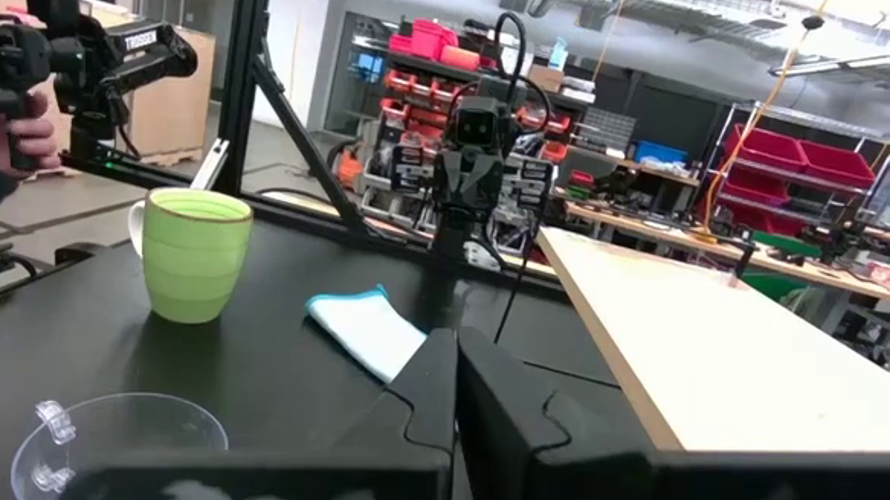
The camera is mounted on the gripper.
Q: Is the light blue cloth at x=368, y=328 farther left than the robot hand? Answer yes or no.
A: Yes
Q: If the gripper moves to the left, does it get farther from the green mug? Answer yes or no.
A: No
Q: To head to the green mug, should the light blue cloth at x=368, y=328 move down or up in the image?
A: up
